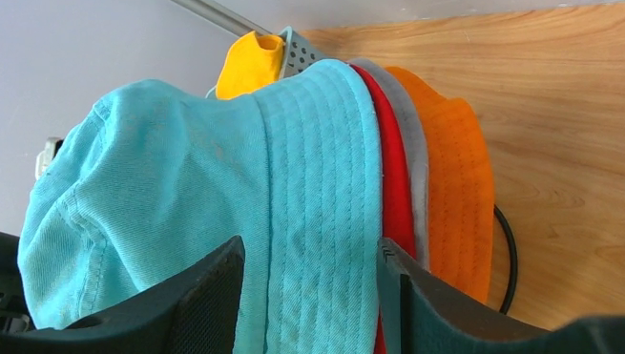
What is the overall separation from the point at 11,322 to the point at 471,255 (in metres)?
0.46

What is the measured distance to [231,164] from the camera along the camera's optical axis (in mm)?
170

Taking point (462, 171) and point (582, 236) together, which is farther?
point (582, 236)

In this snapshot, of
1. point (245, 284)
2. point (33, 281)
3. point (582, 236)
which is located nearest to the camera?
point (245, 284)

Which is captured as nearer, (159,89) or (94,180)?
(94,180)

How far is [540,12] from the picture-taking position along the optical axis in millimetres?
334

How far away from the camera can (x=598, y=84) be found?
279mm

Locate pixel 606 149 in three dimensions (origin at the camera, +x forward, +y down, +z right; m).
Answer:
(0.262, -0.018, 0.194)

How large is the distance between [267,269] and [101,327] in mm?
92

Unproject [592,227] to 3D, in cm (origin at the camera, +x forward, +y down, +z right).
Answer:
(25.5, 3.3, 18.1)

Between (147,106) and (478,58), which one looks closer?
(147,106)

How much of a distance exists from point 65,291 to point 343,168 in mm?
126

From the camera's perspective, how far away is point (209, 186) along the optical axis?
0.17 metres

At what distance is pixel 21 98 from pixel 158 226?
27.14 inches

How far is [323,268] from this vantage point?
0.16m

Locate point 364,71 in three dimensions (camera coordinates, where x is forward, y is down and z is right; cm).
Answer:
(18.5, -4.7, 2.4)

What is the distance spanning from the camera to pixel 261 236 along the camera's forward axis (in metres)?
0.16

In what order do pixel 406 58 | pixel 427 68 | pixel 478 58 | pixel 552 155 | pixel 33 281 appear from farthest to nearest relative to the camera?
pixel 406 58 > pixel 427 68 > pixel 478 58 > pixel 552 155 > pixel 33 281

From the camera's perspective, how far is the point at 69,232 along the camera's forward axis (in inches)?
6.68

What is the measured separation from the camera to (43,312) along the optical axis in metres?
0.17

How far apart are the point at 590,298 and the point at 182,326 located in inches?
10.26

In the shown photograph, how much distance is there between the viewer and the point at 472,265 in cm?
17.7

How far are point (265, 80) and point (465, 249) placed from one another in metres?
0.44
